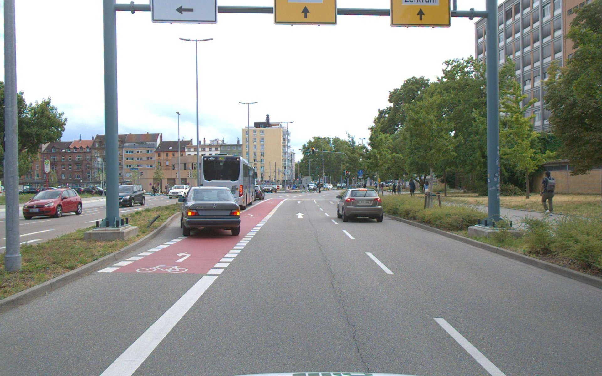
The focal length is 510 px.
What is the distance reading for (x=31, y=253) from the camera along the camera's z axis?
34.1 feet

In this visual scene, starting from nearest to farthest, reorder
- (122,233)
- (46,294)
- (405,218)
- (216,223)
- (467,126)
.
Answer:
(46,294), (122,233), (216,223), (405,218), (467,126)

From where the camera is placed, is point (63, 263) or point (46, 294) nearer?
point (46, 294)

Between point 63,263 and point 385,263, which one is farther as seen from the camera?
point 385,263

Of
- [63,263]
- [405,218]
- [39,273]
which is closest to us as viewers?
[39,273]

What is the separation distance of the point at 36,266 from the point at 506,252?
31.3 ft

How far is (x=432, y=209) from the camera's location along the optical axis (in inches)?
732

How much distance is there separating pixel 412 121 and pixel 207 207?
35.7 ft

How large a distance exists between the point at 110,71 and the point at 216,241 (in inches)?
203

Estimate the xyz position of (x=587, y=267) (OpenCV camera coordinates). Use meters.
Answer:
(4.96, 1.38, 8.92)

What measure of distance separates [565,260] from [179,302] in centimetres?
739

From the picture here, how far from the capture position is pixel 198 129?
130 feet

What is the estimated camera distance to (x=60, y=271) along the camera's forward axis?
8354 millimetres

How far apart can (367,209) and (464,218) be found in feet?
18.5

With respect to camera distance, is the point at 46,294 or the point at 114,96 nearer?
the point at 46,294

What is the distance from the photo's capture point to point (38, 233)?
1711 cm

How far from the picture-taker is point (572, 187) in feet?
152

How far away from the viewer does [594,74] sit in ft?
26.6

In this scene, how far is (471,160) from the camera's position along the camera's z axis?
4216 centimetres

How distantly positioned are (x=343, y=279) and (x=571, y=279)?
147 inches

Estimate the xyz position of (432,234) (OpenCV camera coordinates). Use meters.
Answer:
(4.05, 1.51, 16.20)

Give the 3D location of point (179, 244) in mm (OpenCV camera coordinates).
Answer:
(-3265, 1452, 13035)

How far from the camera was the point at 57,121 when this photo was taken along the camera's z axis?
169 feet
